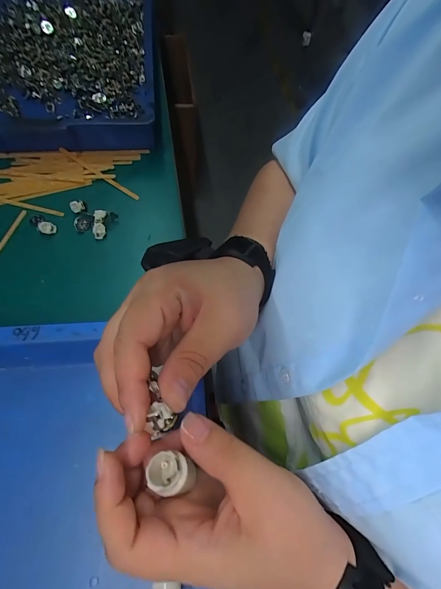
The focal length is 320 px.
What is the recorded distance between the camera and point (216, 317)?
0.177 metres

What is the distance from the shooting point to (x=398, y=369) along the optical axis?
0.538 ft

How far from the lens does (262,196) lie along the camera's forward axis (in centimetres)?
32.0

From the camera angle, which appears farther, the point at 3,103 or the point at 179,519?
the point at 3,103

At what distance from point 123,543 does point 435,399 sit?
0.155 meters

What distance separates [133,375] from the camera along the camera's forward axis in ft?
0.493

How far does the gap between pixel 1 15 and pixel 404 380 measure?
2.325 feet

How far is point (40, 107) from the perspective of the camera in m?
0.437

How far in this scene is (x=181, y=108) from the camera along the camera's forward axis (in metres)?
1.016

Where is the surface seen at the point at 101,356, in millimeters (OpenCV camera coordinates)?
(-64, 33, 172)

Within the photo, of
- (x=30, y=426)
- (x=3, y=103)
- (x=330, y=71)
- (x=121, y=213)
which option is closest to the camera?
(x=30, y=426)

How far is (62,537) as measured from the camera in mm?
245

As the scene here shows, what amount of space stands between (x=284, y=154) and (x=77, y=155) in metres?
0.261

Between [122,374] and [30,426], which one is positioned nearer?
[122,374]

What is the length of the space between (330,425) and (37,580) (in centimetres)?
23.7

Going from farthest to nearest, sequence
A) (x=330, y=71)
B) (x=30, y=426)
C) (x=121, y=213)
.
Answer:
(x=330, y=71)
(x=121, y=213)
(x=30, y=426)

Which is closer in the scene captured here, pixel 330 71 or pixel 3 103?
pixel 3 103

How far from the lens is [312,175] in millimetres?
228

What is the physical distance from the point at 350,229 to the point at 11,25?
0.627 metres

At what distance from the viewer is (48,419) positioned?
283 millimetres

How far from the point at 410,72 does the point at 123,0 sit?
0.583 meters

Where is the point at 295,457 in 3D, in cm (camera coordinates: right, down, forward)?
(5.7, 12.5, 24.7)

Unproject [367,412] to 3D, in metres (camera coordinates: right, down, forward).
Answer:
(0.076, 0.061, 0.164)
